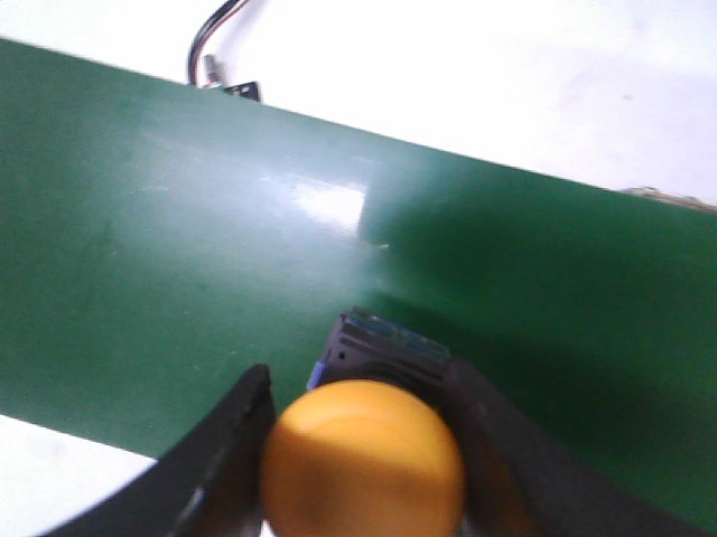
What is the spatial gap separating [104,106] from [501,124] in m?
0.180

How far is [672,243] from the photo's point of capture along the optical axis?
0.201m

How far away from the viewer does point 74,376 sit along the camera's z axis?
0.742ft

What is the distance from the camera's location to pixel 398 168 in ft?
0.687

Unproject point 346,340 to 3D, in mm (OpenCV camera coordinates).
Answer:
(-2, 19, 125)

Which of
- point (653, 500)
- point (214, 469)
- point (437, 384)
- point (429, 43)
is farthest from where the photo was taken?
point (429, 43)

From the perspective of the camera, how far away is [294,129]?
8.36 inches

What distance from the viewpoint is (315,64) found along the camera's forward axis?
28.2cm

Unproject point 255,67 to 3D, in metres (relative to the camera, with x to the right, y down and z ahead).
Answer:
(-0.051, -0.097, 0.284)

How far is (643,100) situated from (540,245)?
0.117 metres

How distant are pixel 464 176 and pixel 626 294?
0.242 ft

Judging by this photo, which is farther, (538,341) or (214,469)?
(538,341)

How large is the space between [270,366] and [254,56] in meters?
0.161

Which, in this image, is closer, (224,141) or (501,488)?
(501,488)

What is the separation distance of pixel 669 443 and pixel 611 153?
13.5cm

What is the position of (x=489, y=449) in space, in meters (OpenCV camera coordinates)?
(0.020, 0.029, 0.083)

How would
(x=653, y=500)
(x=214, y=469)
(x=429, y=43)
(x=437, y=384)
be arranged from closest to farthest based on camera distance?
(x=214, y=469) → (x=437, y=384) → (x=653, y=500) → (x=429, y=43)

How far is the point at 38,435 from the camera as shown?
0.306m

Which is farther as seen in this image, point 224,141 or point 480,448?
point 224,141

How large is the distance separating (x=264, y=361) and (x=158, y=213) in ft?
0.238

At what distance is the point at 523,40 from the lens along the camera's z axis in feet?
0.892

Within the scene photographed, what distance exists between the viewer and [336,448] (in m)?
0.091

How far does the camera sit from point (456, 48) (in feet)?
0.902
